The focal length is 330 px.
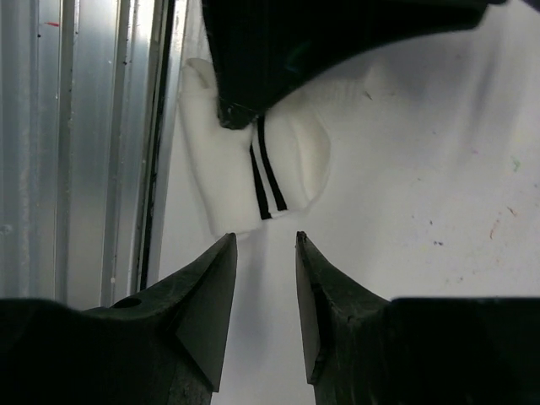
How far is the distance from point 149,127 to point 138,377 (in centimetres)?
16.4

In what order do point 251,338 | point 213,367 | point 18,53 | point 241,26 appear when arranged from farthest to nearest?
point 251,338 → point 18,53 → point 241,26 → point 213,367

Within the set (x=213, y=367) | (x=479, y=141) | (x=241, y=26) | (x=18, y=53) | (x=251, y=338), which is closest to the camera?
(x=213, y=367)

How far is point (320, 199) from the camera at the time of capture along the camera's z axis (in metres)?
0.21

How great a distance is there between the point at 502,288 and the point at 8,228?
0.33 m

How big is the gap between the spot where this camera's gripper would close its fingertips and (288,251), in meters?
0.07

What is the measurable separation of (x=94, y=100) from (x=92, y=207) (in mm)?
64

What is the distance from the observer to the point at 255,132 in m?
0.20

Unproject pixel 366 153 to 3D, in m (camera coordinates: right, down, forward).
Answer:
(0.055, -0.029, 0.203)

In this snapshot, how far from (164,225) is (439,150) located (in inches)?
7.02

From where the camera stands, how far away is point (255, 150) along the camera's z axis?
200 mm

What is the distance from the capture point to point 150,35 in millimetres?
180

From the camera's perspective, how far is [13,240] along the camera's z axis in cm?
20.2

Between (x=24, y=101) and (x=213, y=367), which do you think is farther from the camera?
(x=24, y=101)

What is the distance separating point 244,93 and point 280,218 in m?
0.08

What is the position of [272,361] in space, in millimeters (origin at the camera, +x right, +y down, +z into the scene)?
(-3, 116, 238)

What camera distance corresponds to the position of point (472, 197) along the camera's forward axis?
8.39 inches

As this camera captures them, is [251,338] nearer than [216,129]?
No

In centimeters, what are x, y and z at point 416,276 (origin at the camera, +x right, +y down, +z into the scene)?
(9.5, 5.2, 22.5)

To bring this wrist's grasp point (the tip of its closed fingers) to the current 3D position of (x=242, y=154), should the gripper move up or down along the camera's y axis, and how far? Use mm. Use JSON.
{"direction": "up", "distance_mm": 46}

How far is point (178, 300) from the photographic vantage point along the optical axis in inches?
3.06

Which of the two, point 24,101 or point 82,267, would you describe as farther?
point 82,267

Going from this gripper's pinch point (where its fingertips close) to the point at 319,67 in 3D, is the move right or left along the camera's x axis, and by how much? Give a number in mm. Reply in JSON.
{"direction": "right", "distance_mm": 24}

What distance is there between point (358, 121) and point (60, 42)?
172 millimetres

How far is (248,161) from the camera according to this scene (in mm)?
198

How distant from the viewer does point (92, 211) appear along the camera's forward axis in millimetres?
203

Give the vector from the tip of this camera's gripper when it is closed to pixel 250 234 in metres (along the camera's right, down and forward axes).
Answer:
(-0.012, 0.003, 0.064)
